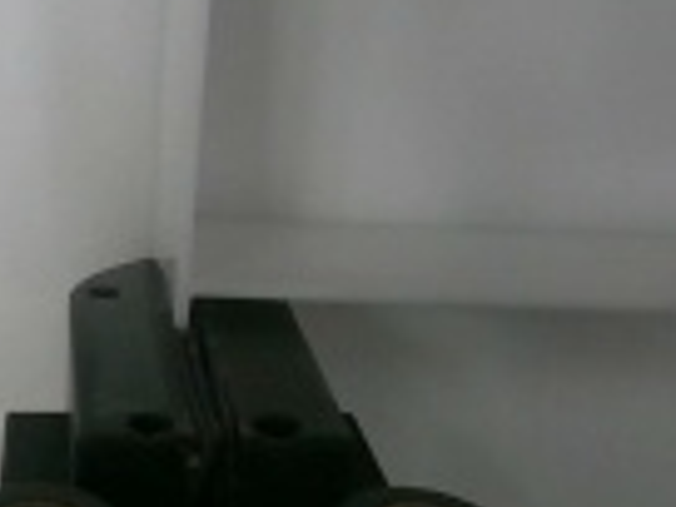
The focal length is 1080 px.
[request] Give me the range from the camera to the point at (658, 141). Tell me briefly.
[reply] About 13.3 cm from the camera.
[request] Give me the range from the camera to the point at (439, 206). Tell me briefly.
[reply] About 13.1 cm from the camera.
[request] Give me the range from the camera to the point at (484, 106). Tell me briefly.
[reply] About 12.6 cm from the camera.
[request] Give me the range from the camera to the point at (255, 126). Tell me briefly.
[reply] About 12.1 cm from the camera.
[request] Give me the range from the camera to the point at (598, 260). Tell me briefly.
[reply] About 12.9 cm from the camera.
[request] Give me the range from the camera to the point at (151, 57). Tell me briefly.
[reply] About 11.0 cm from the camera.
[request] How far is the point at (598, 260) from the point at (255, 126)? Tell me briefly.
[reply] 4.0 cm
